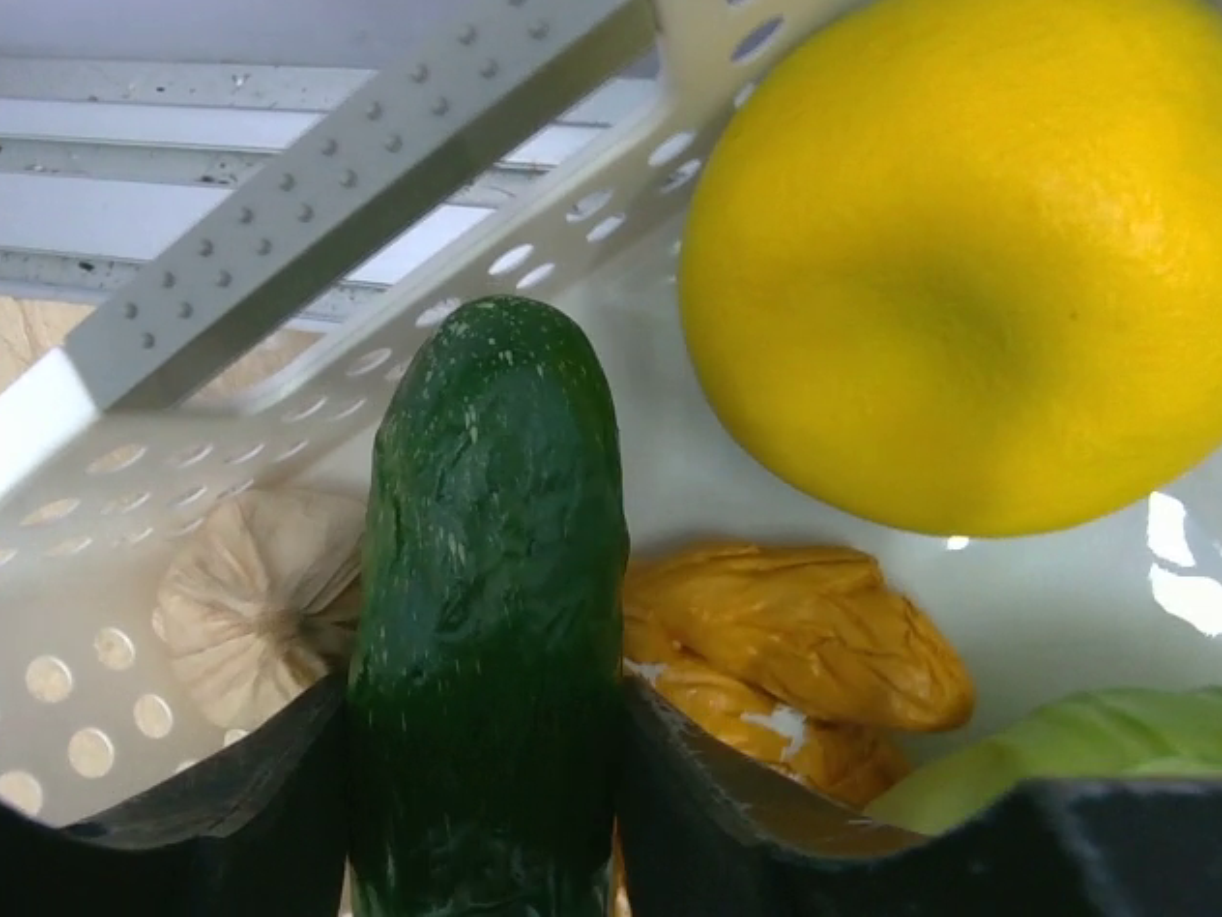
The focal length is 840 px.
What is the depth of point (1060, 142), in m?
0.085
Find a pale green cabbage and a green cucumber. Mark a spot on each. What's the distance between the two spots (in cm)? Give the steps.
Pale green cabbage: at (1120, 732), depth ≈ 11.7 cm
Green cucumber: at (488, 654), depth ≈ 11.2 cm
Offset across the image ≈ 9.0 cm
Depth offset = 11.7 − 11.2 = 0.5 cm
Total distance = √(offset across the image² + depth offset²) = √(9.0² + 0.5²) = 9.0 cm
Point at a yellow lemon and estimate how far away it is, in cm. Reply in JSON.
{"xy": [994, 260], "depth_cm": 9.0}
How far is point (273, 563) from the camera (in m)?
0.153
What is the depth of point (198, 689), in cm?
15.5
